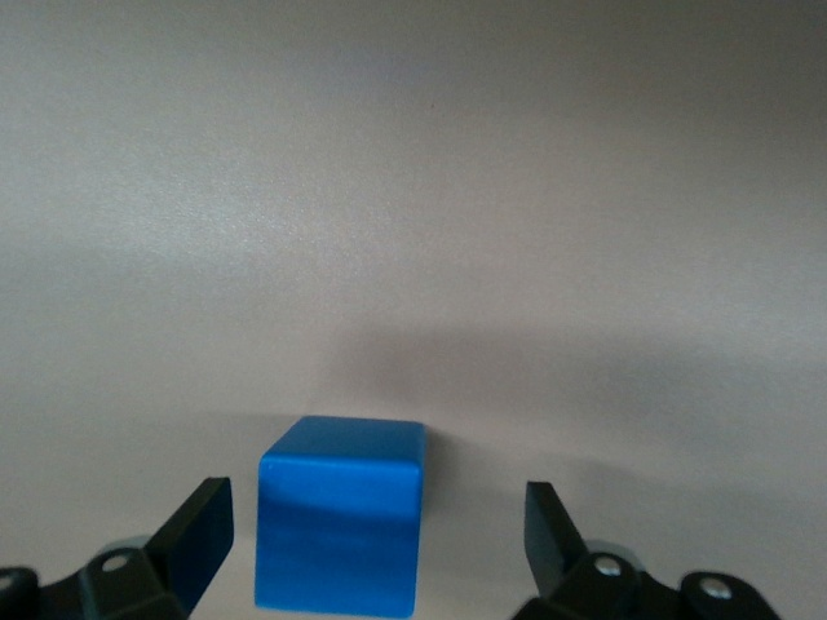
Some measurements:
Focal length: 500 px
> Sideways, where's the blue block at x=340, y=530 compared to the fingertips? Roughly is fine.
left: 1 cm
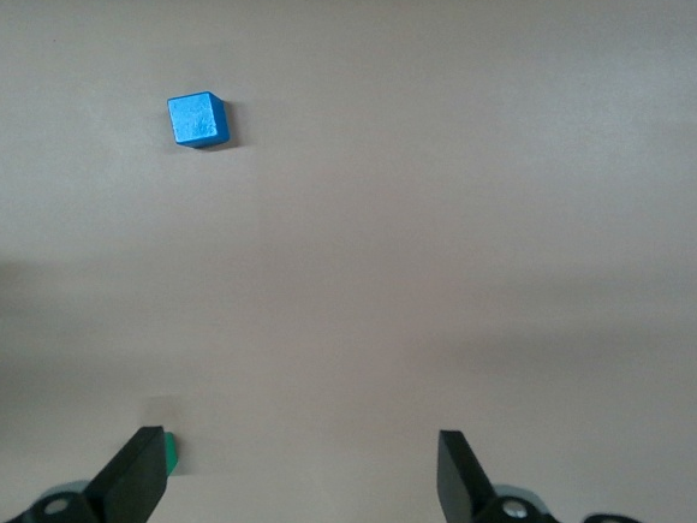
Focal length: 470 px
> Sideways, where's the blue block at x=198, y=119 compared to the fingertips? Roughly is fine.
left: 14 cm
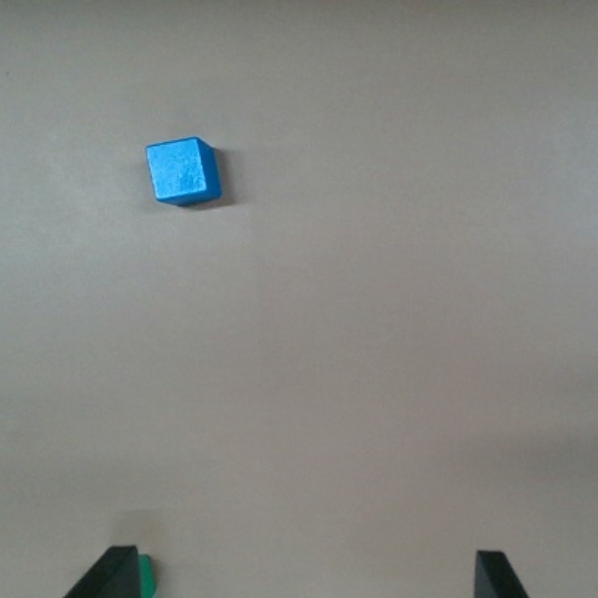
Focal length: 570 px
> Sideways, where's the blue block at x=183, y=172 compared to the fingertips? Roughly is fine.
left: 13 cm
